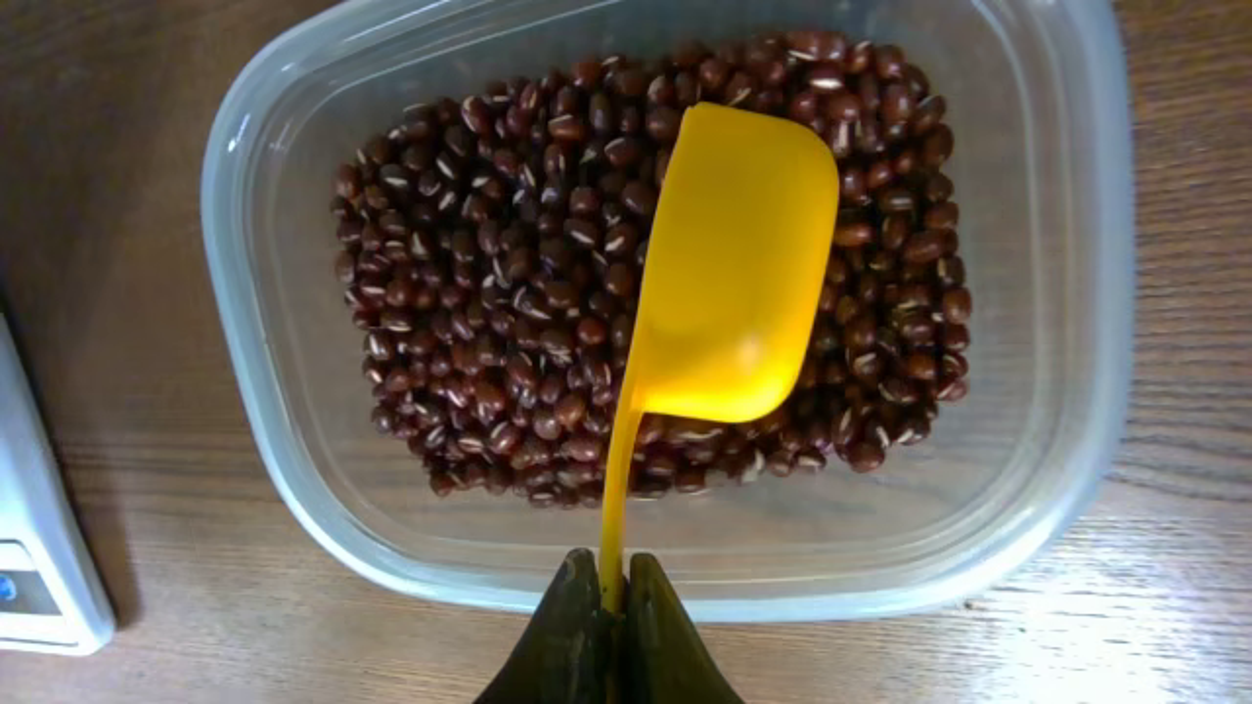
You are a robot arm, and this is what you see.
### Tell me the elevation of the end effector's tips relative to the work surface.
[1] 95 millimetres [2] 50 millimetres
1

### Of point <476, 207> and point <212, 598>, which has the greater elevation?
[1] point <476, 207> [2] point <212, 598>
1

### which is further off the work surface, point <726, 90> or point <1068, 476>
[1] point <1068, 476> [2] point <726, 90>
1

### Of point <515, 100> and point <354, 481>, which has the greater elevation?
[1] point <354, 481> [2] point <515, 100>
2

